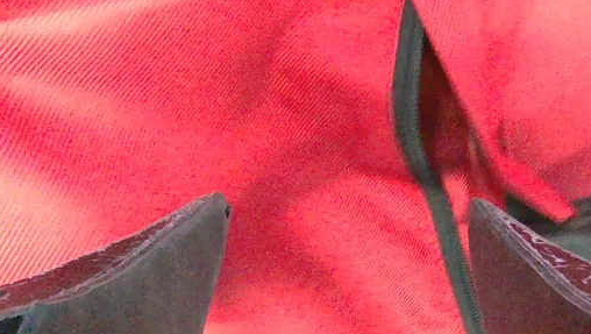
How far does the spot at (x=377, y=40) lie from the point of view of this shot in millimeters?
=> about 164 millimetres
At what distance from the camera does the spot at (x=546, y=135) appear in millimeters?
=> about 183 millimetres
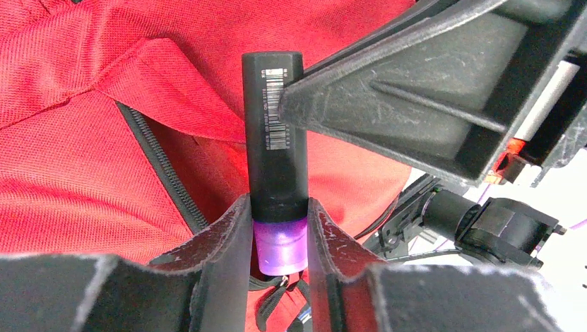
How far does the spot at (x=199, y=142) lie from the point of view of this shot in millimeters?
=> about 218 millimetres
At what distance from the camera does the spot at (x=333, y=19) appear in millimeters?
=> about 207 millimetres
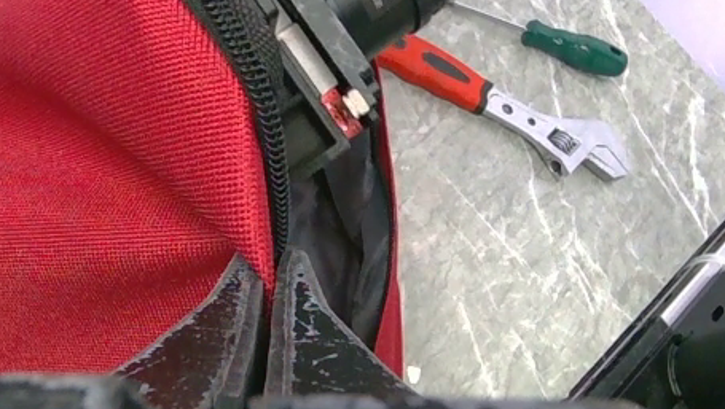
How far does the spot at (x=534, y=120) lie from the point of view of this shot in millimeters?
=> about 522 millimetres
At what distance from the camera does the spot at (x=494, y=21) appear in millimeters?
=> about 565 millimetres
